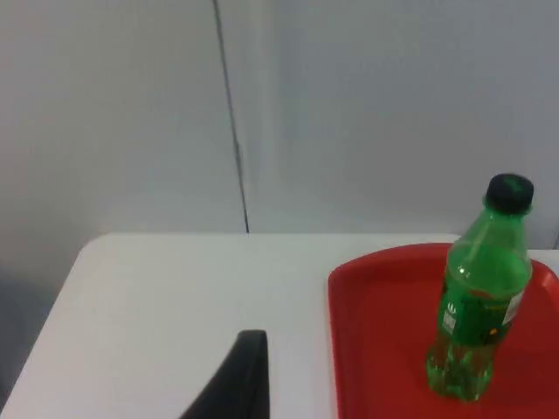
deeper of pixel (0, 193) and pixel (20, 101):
Pixel (0, 193)
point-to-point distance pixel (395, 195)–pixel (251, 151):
18.1 cm
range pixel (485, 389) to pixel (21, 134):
55.2 cm
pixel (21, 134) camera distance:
60.3 cm
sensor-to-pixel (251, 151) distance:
60.4 cm
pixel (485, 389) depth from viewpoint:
50.6 cm
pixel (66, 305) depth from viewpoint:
61.1 cm
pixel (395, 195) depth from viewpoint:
64.1 cm
